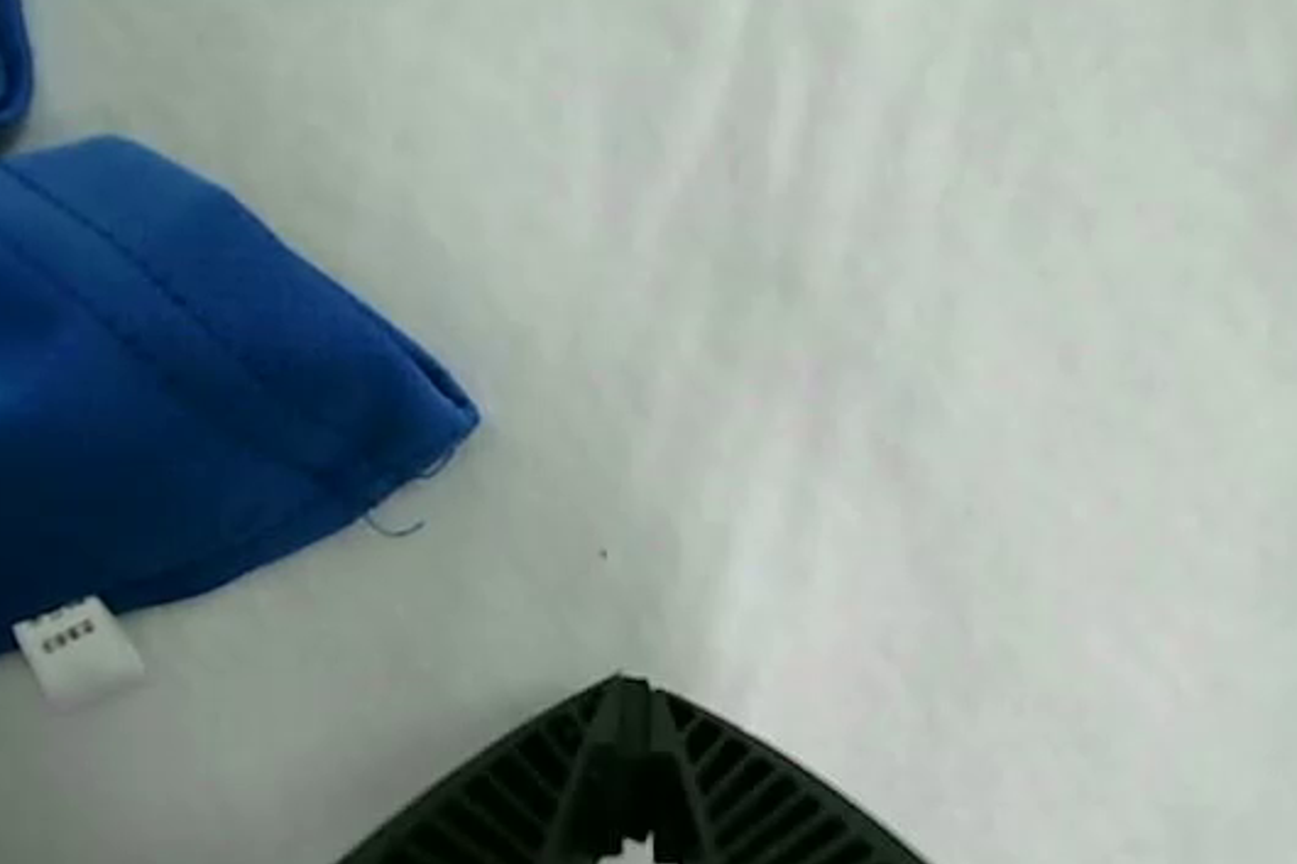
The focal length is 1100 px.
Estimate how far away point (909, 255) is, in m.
0.13
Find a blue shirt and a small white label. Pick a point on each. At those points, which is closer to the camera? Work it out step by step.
Blue shirt: at (143, 385), depth ≈ 10.8 cm
Small white label: at (74, 652), depth ≈ 14.1 cm
Compare the depths: 10.8 < 14.1
Closer: blue shirt
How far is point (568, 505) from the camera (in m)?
0.13
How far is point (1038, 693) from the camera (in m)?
0.13
